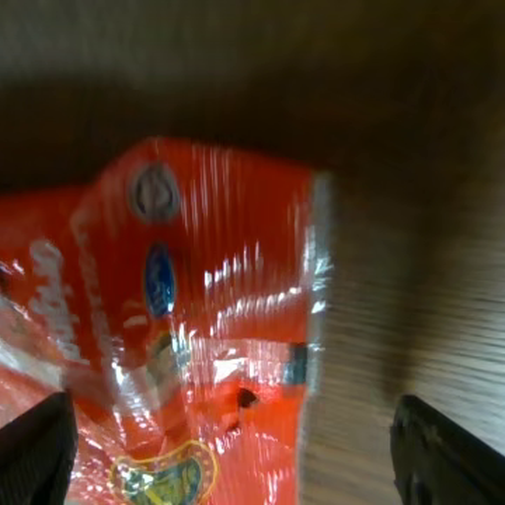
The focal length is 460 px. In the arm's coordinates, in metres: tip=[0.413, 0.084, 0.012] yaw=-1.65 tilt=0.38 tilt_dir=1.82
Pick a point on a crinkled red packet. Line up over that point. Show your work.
Crinkled red packet: at (125, 289)
Where the gripper would land: (232, 414)
Offset right in the picture ~ -0.018 m
Offset up in the picture ~ 0.034 m
Picture right, in the arm's axes = (cos(yaw), sin(yaw)) = (cos(-1.65), sin(-1.65)) = (-0.079, -0.997)
Picture up, in the arm's axes = (-sin(yaw), cos(yaw)) = (0.997, -0.079)
Move = offset right * picture right + offset up * picture up = -0.018 * (-0.079, -0.997) + 0.034 * (0.997, -0.079) = (0.035, 0.015) m
Target = tip + move = (0.413, 0.084) + (0.035, 0.015) = (0.448, 0.099) m
Length of the move = sqrt(0.035**2 + 0.015**2) = 0.038 m
Lined up already (within 0.02 m)? 0.038 >= 0.02, so no
